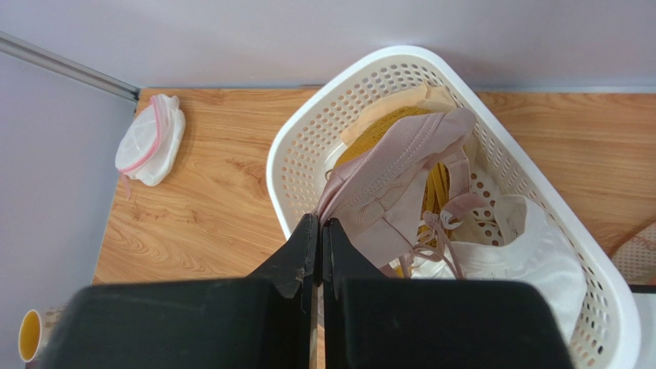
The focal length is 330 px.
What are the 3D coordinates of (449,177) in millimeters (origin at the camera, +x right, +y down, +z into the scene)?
(122, -6, 320)

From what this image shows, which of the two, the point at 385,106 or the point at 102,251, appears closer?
the point at 385,106

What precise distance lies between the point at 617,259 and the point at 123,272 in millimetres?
785

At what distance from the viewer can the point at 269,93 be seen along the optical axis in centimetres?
54.8

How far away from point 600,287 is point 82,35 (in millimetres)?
727

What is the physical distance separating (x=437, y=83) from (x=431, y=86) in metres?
0.012

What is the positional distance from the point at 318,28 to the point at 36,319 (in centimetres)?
70.8

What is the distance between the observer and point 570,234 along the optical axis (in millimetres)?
248

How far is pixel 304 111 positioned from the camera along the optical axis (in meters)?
0.393

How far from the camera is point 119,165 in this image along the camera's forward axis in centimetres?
63.6

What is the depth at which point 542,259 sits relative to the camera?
0.260 meters

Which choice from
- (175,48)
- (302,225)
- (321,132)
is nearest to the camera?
(302,225)

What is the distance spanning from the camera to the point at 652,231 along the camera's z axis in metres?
0.269

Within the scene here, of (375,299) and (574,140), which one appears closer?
(375,299)

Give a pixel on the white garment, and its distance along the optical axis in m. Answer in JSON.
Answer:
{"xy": [531, 246], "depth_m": 0.266}

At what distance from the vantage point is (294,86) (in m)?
0.526

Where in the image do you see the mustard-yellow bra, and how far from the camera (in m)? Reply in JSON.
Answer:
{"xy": [366, 138], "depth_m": 0.385}

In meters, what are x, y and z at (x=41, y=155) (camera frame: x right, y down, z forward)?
(-0.584, -0.059, 0.677)

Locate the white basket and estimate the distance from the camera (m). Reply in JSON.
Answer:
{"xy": [297, 149], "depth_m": 0.423}

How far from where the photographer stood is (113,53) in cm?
58.0
